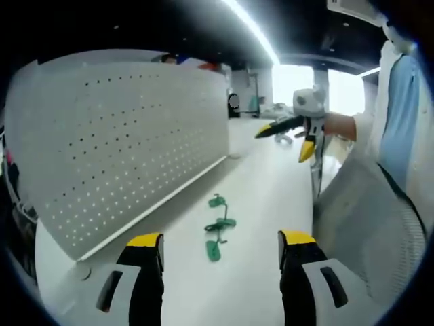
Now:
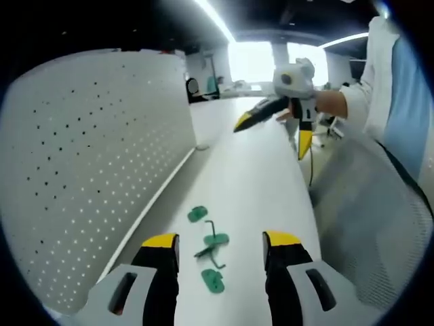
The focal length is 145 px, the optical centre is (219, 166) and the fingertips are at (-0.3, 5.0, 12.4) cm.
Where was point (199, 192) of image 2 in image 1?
[221, 190]
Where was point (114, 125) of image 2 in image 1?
[154, 123]
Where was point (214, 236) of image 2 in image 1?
[224, 219]
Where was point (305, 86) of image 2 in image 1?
[316, 108]
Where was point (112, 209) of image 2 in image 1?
[141, 186]
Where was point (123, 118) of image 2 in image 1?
[163, 118]
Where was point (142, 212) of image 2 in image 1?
[166, 196]
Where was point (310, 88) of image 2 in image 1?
[320, 110]
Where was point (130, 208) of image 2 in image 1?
[156, 191]
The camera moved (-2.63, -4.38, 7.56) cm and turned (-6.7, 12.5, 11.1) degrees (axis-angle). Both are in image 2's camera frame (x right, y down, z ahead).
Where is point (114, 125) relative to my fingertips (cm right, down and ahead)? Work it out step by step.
In image 1: (154, 123)
Lens distortion: too large to triangulate
Depth ≈ 21.7 cm
Right of the camera ≈ -20.3 cm
Down from the camera ≈ -7.8 cm
From the fingertips = (right, down, depth) − fingertips = (-20.3, -7.8, 21.7) − (-0.3, 5.0, 12.4) = (-20.0, -12.8, 9.3) cm
Between the fingers? no
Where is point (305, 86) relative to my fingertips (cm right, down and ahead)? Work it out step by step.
In image 1: (316, 108)
Lens distortion: significant, but it mostly cancels in the depth
Without the rotation = (316, 108) rotated by (6.7, -12.5, -11.1) degrees = (266, 81)
Shift in x = 266 − 305 = -39 px
Pixels from centre = 266 − 219 = 47 px
Depth = (focal length × move right − pixels from centre × move ahead) ÷ shift = (145 × (-2.63) − 47 × 7.56) ÷ (-39) = (-381.35 − 355.32) ÷ (-39) = -736.67 ÷ (-39) = 18.9 cm
Right of the camera ≈ 15.0 cm
Down from the camera ≈ -13.8 cm
From the fingertips = (right, down, depth) − fingertips = (15.0, -13.8, 18.9) − (-0.3, 5.0, 12.4) = (15.3, -18.8, 6.5) cm
Between the fingers? no
